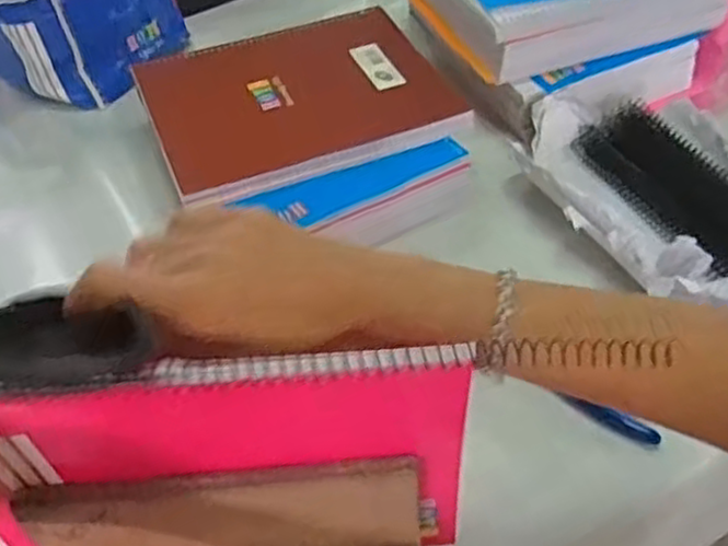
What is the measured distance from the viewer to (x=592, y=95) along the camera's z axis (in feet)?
2.362

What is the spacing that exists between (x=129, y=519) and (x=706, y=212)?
0.502 metres

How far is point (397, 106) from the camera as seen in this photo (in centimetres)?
66.4

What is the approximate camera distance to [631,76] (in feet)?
2.389

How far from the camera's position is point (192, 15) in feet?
3.031

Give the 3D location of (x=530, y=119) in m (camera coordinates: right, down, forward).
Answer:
(0.150, -0.139, 0.698)

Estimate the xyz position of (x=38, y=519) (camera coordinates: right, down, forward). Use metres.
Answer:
(-0.161, 0.122, 0.401)

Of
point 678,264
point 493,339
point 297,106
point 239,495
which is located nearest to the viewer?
point 493,339

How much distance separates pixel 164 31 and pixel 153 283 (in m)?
0.549

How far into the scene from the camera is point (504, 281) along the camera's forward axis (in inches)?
14.41

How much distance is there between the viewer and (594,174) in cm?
68.5

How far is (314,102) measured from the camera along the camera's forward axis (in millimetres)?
671

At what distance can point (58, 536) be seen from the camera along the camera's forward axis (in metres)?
0.413

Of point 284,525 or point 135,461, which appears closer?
point 135,461

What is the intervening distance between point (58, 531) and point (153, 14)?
0.543m

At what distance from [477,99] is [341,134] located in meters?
0.208

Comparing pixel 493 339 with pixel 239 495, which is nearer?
pixel 493 339

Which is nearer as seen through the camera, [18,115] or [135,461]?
[135,461]

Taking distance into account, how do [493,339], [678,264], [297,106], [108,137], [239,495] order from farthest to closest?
[108,137] → [297,106] → [678,264] → [239,495] → [493,339]

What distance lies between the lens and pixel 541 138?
0.700 metres

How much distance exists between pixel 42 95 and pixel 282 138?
270 mm

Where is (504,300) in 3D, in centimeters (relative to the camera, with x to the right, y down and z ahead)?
(6.5, 1.2, 35.8)

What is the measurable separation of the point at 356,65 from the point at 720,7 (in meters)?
0.346
